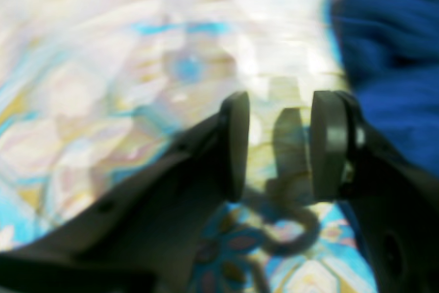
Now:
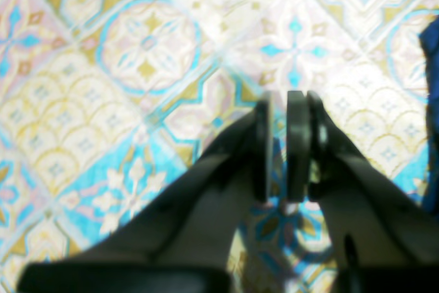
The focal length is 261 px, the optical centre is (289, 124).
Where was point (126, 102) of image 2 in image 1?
out of view
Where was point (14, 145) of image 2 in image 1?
out of view
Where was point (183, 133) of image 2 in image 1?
[24, 176]
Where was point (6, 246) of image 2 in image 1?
out of view
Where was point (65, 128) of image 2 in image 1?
out of view
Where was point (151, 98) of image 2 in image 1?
out of view
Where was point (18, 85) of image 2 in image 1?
out of view
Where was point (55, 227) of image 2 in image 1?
out of view
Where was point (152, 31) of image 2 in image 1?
out of view
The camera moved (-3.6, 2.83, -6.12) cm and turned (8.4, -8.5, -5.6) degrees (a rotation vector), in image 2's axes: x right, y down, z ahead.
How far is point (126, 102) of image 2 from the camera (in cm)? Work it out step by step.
Same point in image 1: out of view, so can't triangulate
Depth by eye: about 21.4 cm
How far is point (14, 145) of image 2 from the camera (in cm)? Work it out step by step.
Same point in image 1: out of view, so can't triangulate
Depth by eye: about 20.8 cm
